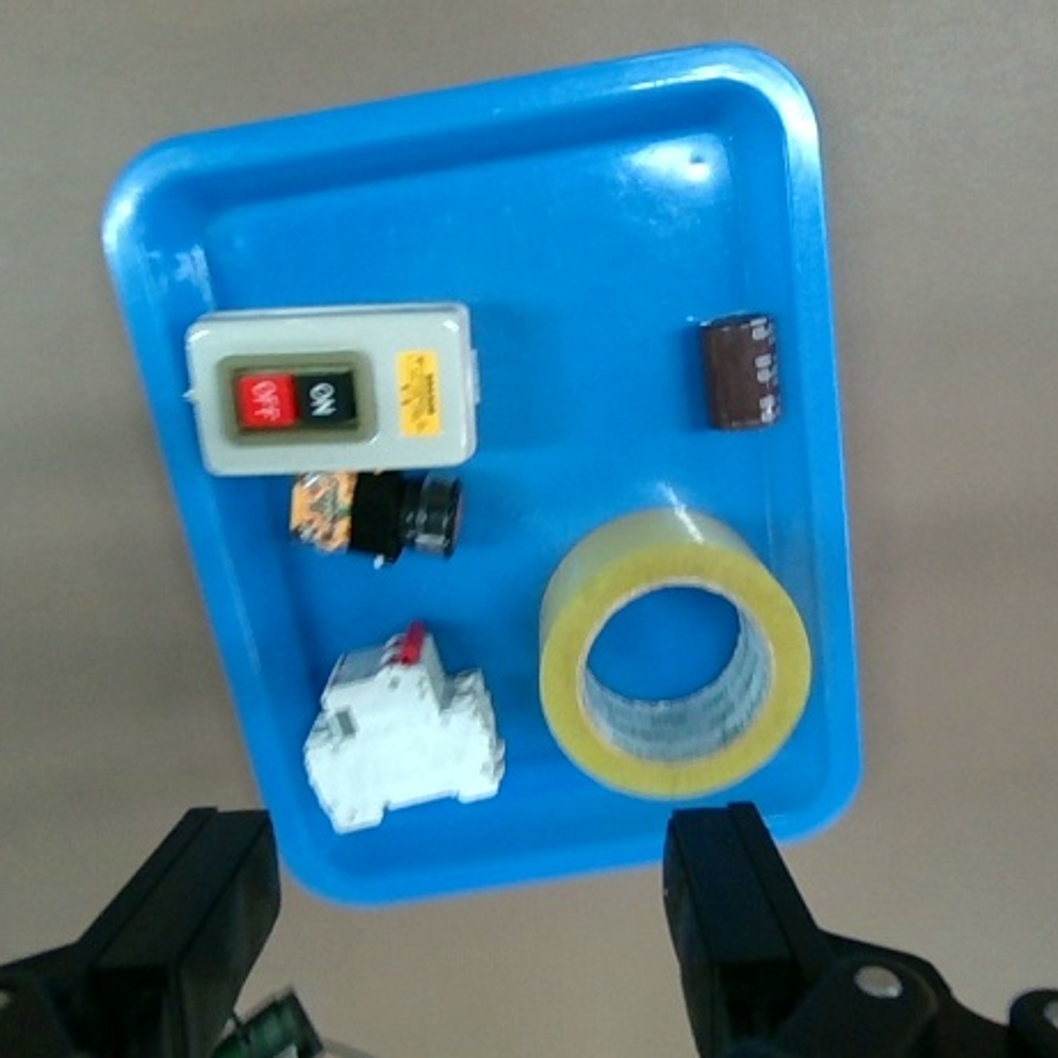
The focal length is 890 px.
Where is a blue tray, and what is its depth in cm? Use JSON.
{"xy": [609, 205], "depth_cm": 35.1}
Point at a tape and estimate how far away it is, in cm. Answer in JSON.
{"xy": [691, 744], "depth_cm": 38.3}
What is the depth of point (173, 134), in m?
0.341
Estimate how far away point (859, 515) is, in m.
0.391
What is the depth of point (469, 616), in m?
0.401
